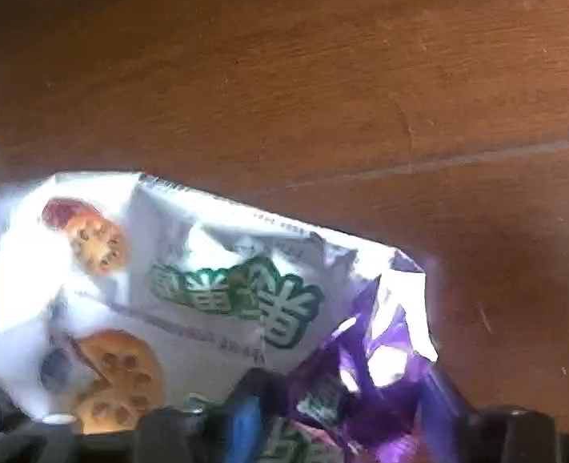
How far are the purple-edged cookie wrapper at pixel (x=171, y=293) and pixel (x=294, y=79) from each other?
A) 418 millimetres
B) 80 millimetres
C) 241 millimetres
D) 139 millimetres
B
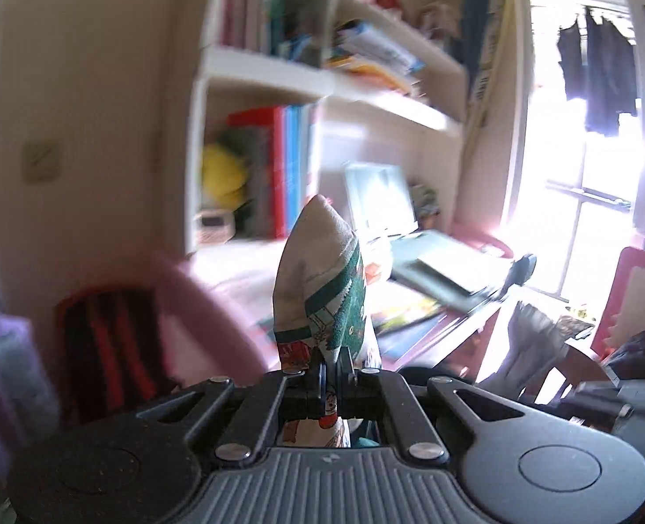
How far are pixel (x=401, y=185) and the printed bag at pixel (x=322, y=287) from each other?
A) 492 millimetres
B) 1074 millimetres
B
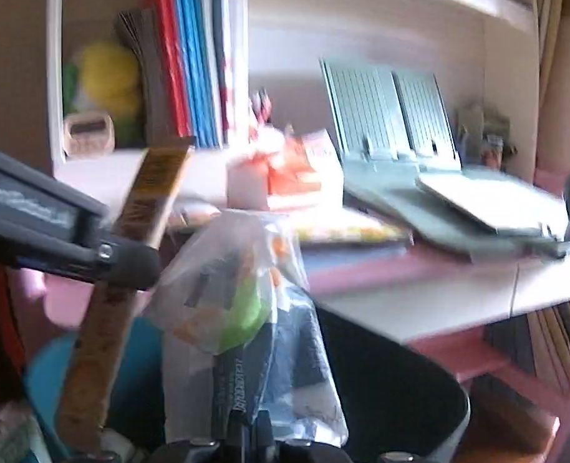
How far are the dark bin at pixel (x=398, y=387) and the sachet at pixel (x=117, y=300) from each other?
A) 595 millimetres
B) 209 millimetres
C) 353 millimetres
B
